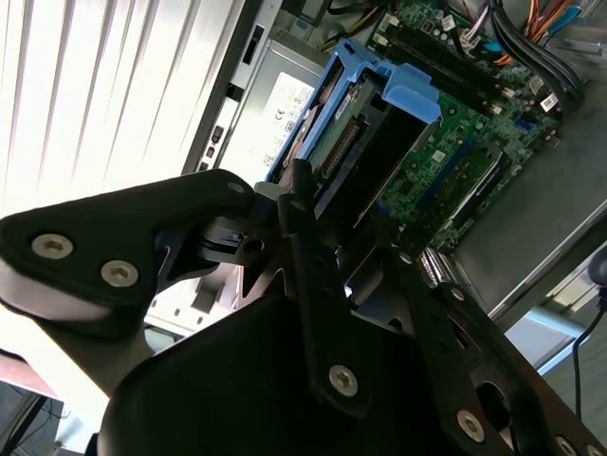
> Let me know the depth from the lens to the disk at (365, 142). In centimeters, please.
13.5 centimetres, roughly.
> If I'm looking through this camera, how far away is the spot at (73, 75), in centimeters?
The camera is 43.3 centimetres from the spot at (73, 75).
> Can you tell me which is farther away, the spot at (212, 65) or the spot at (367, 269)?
The spot at (212, 65) lies farther out.
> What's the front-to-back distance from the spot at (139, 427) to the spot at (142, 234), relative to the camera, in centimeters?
Around 2.8 centimetres, I think.
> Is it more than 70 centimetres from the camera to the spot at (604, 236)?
no
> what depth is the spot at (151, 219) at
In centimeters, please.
I'd say 8.4 centimetres.
